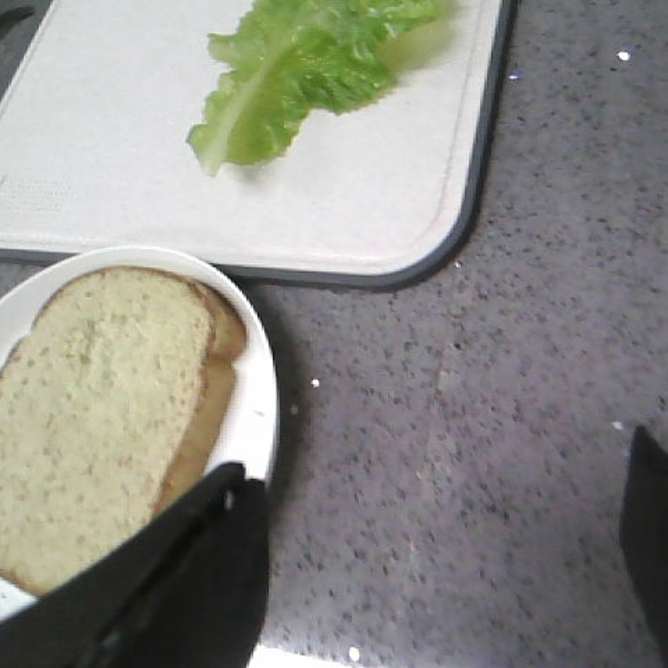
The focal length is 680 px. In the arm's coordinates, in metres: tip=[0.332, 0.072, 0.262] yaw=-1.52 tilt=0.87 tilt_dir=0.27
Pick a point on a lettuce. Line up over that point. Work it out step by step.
Lettuce: pixel (313, 61)
Spot straight below the gripper: (550, 595)
Gap right in the picture ≈ -0.093 m
Gap up in the picture ≈ 0.256 m
Picture right, in the arm's axes = (cos(yaw), sin(yaw)) = (cos(-1.52), sin(-1.52)) = (0.051, -0.999)
Picture up, in the arm's axes = (-sin(yaw), cos(yaw)) = (0.999, 0.051)
Move = gap right * picture right + gap up * picture up = -0.093 * (0.051, -0.999) + 0.256 * (0.999, 0.051) = (0.251, 0.106) m
New position = tip + move = (0.332, 0.072) + (0.251, 0.106) = (0.583, 0.178) m
Distance to move = sqrt(0.251^2 + 0.106^2) = 0.272 m
Lined up to begin with (within 0.02 m)? 0.272 >= 0.02, so no
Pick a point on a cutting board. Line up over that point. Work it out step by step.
Cutting board: pixel (263, 183)
Spot straight below the gripper: (550, 595)
Gap right in the picture ≈ -0.125 m
Gap up in the picture ≈ 0.200 m
Picture right, in the arm's axes = (cos(yaw), sin(yaw)) = (cos(-1.52), sin(-1.52)) = (0.051, -0.999)
Picture up, in the arm's axes = (-sin(yaw), cos(yaw)) = (0.999, 0.051)
Move = gap right * picture right + gap up * picture up = -0.125 * (0.051, -0.999) + 0.200 * (0.999, 0.051) = (0.193, 0.135) m
New position = tip + move = (0.332, 0.072) + (0.193, 0.135) = (0.525, 0.207) m
Distance to move = sqrt(0.193^2 + 0.135^2) = 0.236 m
Lined up to begin with (within 0.02 m)? 0.236 >= 0.02, so no
